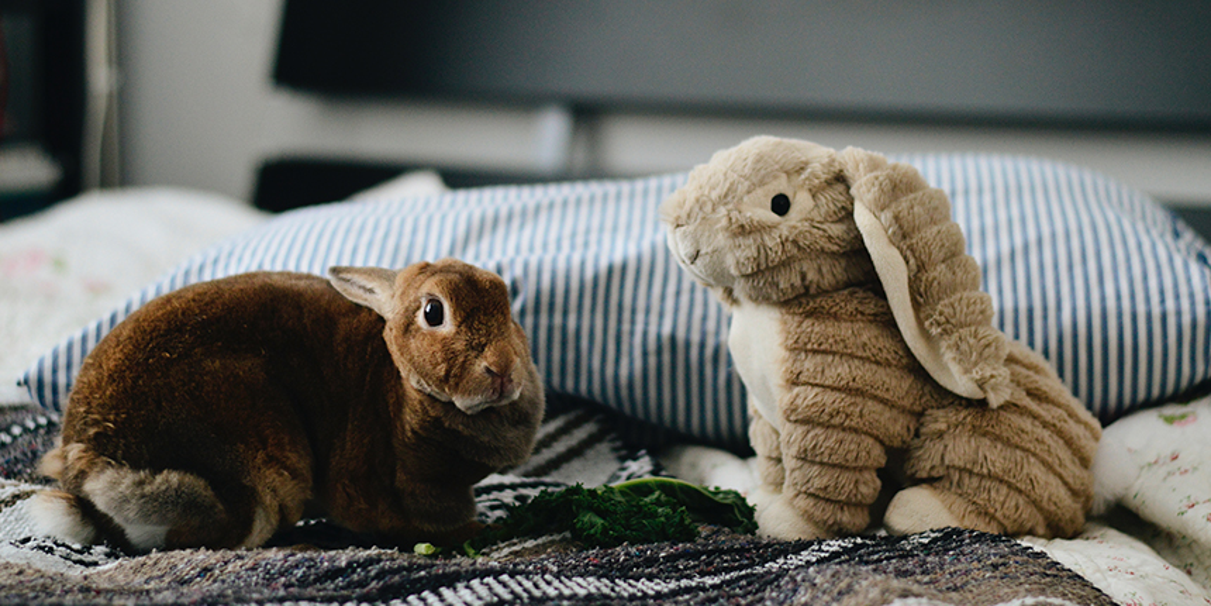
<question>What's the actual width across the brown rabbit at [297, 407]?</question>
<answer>14.2 cm</answer>
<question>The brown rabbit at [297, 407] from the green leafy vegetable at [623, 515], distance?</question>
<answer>21.0 cm</answer>
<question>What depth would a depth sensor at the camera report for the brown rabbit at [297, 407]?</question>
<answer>64.6 cm</answer>
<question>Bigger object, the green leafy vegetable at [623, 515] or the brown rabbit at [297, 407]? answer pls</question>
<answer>the brown rabbit</answer>
